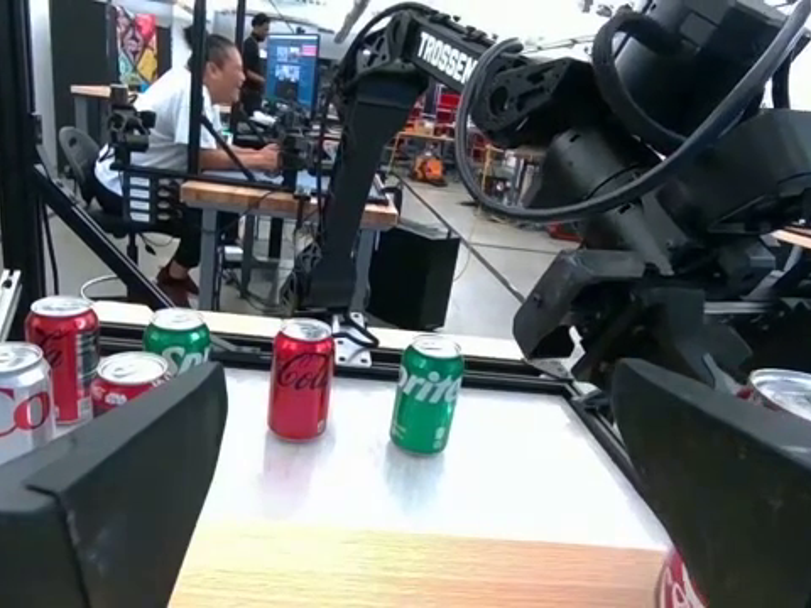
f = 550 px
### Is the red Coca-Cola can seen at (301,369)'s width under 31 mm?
No

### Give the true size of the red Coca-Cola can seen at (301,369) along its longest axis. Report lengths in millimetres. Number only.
131

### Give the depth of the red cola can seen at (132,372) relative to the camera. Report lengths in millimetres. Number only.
454

